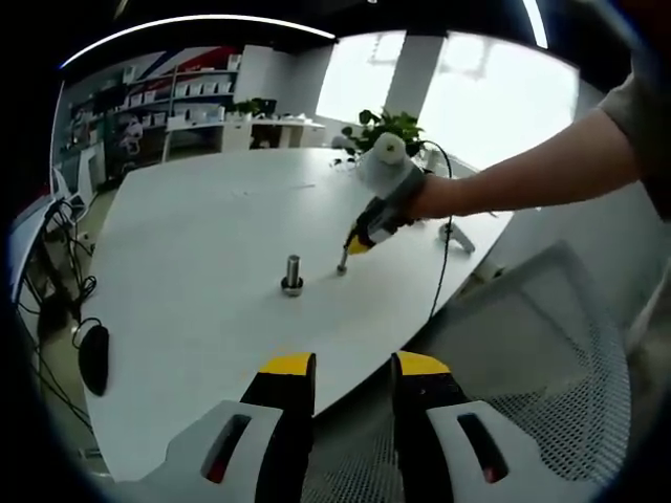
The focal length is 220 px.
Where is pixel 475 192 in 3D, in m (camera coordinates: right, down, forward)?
(0.156, -0.080, 0.241)

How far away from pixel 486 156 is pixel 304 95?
401.1 cm

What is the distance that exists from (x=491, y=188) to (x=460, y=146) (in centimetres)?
258.8

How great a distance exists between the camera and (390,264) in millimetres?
486

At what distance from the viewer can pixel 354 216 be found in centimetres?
63.9

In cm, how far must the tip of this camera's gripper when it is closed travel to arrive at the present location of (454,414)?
7.9

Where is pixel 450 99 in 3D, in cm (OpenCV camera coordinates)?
(121.3, -192.7, 202.7)

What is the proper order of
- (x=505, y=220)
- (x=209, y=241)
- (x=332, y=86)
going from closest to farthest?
(x=209, y=241) < (x=505, y=220) < (x=332, y=86)

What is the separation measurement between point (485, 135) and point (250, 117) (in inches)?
130.43

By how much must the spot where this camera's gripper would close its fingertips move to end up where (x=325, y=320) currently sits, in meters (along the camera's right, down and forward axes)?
(-0.037, 0.048, 0.205)

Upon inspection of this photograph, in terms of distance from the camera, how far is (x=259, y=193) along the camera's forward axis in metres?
0.63

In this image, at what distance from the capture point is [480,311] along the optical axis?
31.5 centimetres

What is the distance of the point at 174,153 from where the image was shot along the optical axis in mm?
3201

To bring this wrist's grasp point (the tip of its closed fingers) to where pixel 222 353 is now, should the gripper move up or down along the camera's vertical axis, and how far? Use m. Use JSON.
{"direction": "down", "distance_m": 0.079}

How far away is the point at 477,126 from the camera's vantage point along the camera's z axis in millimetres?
1954

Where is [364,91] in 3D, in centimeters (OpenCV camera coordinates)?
(21.7, -277.2, 300.3)

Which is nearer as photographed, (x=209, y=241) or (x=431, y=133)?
(x=209, y=241)

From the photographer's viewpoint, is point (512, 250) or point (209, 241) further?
point (512, 250)

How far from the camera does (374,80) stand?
2783 millimetres

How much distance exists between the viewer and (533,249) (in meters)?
1.83

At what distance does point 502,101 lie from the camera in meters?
1.61

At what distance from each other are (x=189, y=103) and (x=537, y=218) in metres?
6.55

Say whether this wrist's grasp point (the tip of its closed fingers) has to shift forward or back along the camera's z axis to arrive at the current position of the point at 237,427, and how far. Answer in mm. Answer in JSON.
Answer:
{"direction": "back", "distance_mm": 75}

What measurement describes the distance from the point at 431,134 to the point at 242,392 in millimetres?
2992

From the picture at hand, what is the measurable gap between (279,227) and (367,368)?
365mm

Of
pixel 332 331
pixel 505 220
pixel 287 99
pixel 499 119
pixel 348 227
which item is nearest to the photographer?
pixel 332 331

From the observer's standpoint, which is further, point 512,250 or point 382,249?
point 512,250
